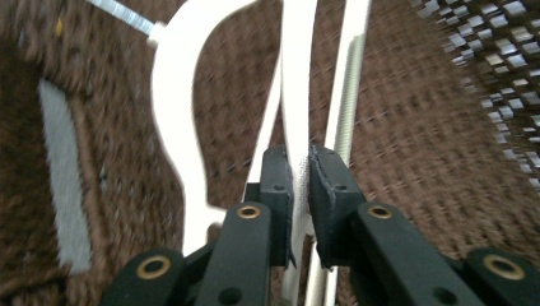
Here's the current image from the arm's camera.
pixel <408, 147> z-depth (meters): 0.198
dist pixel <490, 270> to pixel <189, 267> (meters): 0.062
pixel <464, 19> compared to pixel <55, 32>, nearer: pixel <55, 32>
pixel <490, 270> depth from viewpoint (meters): 0.054
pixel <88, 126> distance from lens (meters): 0.136
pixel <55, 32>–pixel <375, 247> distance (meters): 0.164
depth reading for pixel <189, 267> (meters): 0.062
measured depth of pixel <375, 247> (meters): 0.060
